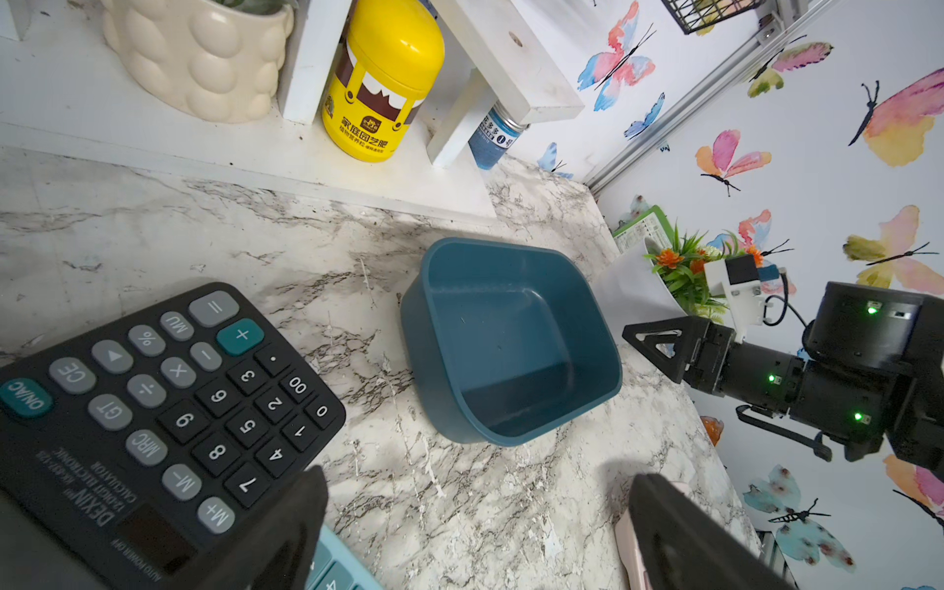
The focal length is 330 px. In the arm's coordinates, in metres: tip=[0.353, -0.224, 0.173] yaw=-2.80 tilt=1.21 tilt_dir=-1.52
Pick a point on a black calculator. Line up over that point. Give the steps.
Black calculator: at (172, 414)
Spot straight below the gripper: (314, 527)
Offset right in the picture: about -0.086 m
Offset up in the picture: about 0.040 m
Picture right, in the arm's axes = (cos(yaw), sin(yaw)) = (cos(-2.80), sin(-2.80)) = (-0.942, -0.335)
Picture up, in the arm's axes = (-sin(yaw), cos(yaw)) = (0.335, -0.942)
Move = offset right * picture right + offset up * picture up = -0.086 * (-0.942, -0.335) + 0.040 * (0.335, -0.942) = (0.094, -0.009) m
New position = tip + move = (0.353, -0.224) + (0.094, -0.009) = (0.447, -0.233) m
Length of the move = sqrt(0.094^2 + (-0.009)^2) = 0.094 m
Lined up before the move (within 0.02 m)? 0.094 >= 0.02, so no
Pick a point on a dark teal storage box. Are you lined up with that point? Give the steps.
Dark teal storage box: at (509, 340)
Spot straight below the gripper: (314, 527)
Offset right in the picture: about 0.156 m
Offset up in the picture: about 0.166 m
Picture right, in the arm's axes = (cos(yaw), sin(yaw)) = (cos(-2.80), sin(-2.80)) = (-0.942, -0.335)
Picture up, in the arm's axes = (-sin(yaw), cos(yaw)) = (0.335, -0.942)
Move = offset right * picture right + offset up * picture up = 0.156 * (-0.942, -0.335) + 0.166 * (0.335, -0.942) = (-0.091, -0.209) m
New position = tip + move = (0.353, -0.224) + (-0.091, -0.209) = (0.262, -0.433) m
Length of the move = sqrt((-0.091)^2 + (-0.209)^2) = 0.228 m
Lined up (within 0.02 m)? 0.228 >= 0.02, so no
